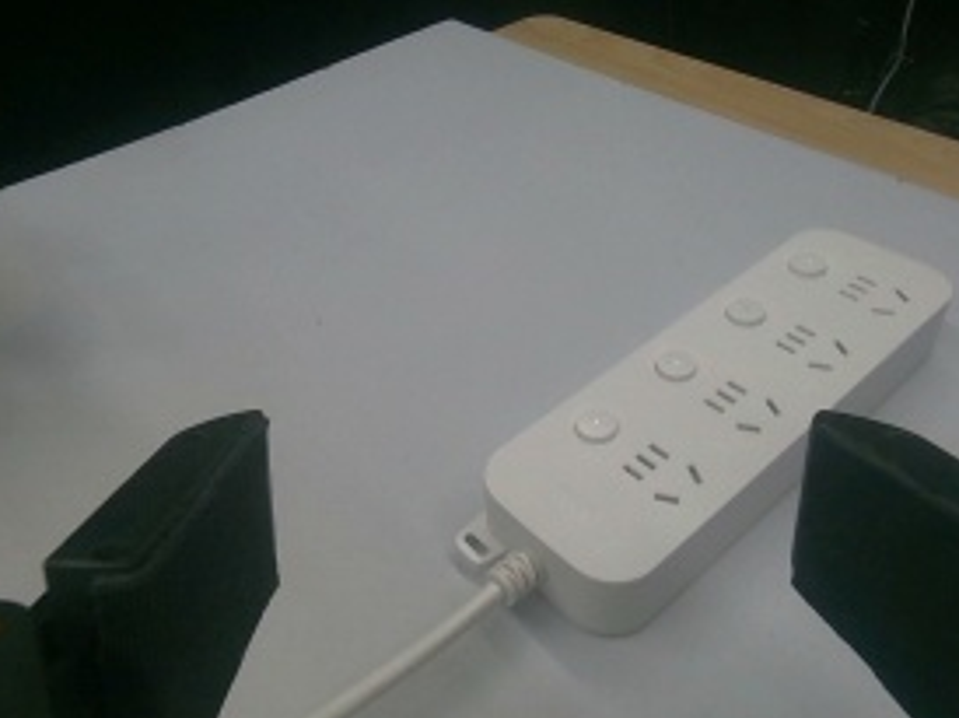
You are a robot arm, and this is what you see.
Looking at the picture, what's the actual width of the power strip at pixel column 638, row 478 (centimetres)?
7.1 centimetres

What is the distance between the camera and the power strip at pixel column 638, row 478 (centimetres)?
24.5 centimetres

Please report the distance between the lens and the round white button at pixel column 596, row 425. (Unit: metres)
0.260 metres

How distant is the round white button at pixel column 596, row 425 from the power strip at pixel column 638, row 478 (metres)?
0.025 metres

